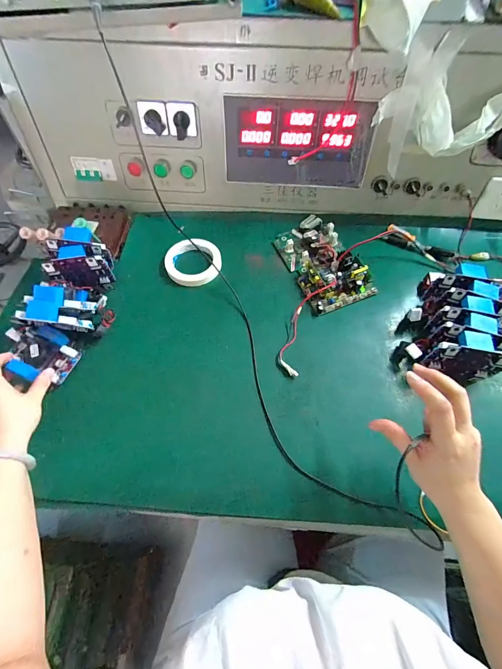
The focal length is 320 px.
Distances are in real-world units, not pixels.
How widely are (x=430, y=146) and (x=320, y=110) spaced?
0.608ft

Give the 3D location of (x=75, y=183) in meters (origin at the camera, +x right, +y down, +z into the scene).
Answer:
(-0.354, -0.307, 0.640)

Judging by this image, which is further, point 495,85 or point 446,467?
point 495,85

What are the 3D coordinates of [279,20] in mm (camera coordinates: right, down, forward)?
(41, -453, 455)

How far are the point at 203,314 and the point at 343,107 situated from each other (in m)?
0.414

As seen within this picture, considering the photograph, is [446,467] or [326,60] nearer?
[446,467]

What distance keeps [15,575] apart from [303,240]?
0.618 m

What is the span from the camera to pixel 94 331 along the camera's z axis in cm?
51.2

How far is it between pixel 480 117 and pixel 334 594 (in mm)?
652

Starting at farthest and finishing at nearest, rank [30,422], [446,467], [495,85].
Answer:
1. [495,85]
2. [30,422]
3. [446,467]

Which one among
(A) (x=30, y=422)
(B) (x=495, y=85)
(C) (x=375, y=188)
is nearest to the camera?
(A) (x=30, y=422)

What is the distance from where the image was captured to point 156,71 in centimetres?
49.7

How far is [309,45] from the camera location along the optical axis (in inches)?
18.46

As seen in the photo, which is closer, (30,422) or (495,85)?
(30,422)

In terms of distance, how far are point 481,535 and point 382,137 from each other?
1.909 ft

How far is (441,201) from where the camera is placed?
1.981 ft

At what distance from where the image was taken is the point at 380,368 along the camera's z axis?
51.4 centimetres

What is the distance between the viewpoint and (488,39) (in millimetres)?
437

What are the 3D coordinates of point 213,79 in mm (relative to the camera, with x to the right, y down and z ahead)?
(-60, -406, 503)

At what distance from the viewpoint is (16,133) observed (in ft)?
1.893

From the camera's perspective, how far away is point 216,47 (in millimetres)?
473

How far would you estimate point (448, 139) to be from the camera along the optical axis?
484mm

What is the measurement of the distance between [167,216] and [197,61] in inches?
10.42
